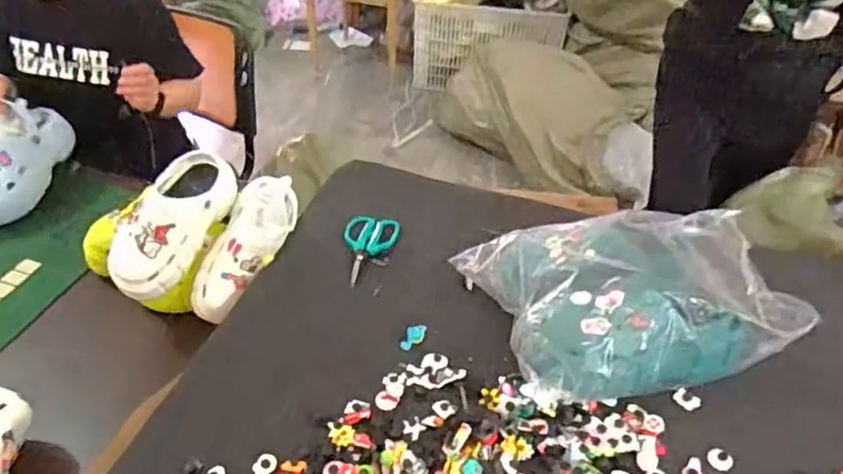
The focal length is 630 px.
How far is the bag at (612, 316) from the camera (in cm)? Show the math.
Endpoints: (517, 363), (818, 311)
Real size ≈ 40.6 cm
Apparent size = √((818 - 517)² + (363 - 311)²) = 305 px
Depth = focal length · real size / apparent size = 630 · 40.6 / 305 = 83.9 cm
